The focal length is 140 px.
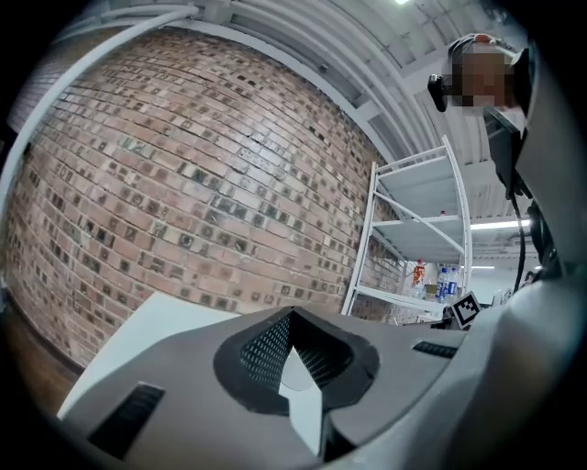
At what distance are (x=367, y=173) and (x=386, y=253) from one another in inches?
28.90

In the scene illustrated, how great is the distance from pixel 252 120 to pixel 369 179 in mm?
954

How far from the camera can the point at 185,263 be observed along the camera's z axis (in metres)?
0.420

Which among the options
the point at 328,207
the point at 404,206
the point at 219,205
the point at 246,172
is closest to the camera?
the point at 219,205

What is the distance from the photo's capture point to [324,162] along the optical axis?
2.534ft

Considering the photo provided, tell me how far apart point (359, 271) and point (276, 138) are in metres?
0.891

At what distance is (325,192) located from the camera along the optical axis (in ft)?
2.494

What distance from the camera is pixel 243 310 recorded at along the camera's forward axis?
0.512 meters

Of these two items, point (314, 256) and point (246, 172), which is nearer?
point (246, 172)

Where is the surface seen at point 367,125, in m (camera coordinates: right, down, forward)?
(0.783, -1.143, 1.140)

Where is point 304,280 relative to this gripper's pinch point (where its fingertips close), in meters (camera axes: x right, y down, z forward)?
(0.050, 0.182, 0.555)

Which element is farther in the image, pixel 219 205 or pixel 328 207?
pixel 328 207

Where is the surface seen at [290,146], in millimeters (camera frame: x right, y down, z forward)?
(-16, -460, 661)

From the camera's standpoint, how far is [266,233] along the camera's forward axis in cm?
58.0

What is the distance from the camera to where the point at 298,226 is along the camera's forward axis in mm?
661

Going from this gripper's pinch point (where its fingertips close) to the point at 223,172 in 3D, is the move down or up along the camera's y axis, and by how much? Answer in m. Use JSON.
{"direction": "up", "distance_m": 0.301}

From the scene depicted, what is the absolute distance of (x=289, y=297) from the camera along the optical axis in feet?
2.030

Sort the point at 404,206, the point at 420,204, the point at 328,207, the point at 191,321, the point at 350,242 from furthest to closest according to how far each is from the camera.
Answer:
the point at 404,206 > the point at 420,204 > the point at 350,242 > the point at 328,207 > the point at 191,321

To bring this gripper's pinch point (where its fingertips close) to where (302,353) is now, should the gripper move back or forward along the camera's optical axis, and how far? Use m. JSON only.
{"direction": "back", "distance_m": 0.027}

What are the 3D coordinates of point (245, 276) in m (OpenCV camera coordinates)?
(-0.193, 0.176, 0.527)

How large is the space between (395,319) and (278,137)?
7.227ft

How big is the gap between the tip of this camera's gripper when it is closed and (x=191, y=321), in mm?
476

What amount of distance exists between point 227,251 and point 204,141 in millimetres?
469

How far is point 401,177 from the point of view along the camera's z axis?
0.851 metres

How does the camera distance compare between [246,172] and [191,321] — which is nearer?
[191,321]

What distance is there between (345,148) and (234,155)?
796 mm

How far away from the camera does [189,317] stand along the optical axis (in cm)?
35.5
